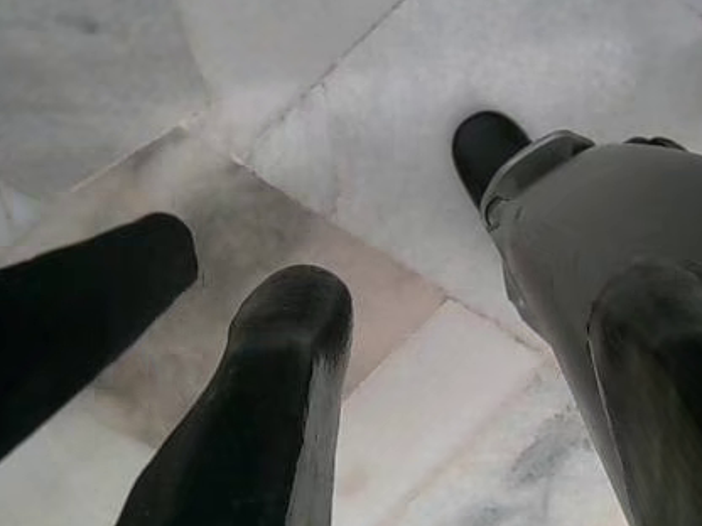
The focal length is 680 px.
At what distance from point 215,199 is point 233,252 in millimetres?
49

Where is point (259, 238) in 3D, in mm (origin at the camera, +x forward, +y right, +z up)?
(615, -81, 21)

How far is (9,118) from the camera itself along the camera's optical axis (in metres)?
0.625

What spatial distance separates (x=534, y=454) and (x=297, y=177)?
13.35 inches

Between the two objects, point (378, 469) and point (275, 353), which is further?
point (378, 469)

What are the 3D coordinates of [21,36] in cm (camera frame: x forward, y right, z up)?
(60.4, -27.9, 19.3)

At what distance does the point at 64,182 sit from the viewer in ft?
2.071

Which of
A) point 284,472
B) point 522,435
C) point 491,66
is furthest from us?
point 522,435

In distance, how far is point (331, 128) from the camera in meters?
0.584

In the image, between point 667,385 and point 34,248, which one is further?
point 34,248

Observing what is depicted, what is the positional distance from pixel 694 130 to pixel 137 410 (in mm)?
570

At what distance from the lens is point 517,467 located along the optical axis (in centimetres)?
63.1

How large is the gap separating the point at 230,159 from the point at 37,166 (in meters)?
0.177

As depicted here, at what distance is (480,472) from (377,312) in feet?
0.617

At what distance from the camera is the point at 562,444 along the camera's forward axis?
61.8 cm

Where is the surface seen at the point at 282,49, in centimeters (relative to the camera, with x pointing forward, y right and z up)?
(57.5, -5.6, 17.8)

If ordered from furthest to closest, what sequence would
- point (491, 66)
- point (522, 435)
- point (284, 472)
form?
point (522, 435), point (491, 66), point (284, 472)

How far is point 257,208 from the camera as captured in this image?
609mm

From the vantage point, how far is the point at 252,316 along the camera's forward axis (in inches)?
3.46

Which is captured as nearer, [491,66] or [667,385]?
[667,385]

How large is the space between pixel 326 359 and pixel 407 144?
0.508 m

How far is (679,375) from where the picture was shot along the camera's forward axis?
7.0 centimetres

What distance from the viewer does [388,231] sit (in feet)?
1.955
